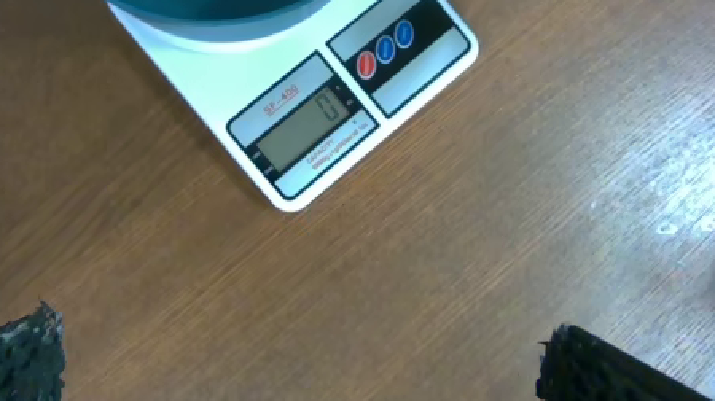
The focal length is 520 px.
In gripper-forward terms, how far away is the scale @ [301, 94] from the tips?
approx. 20.7 cm
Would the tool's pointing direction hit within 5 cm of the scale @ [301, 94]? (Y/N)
Y
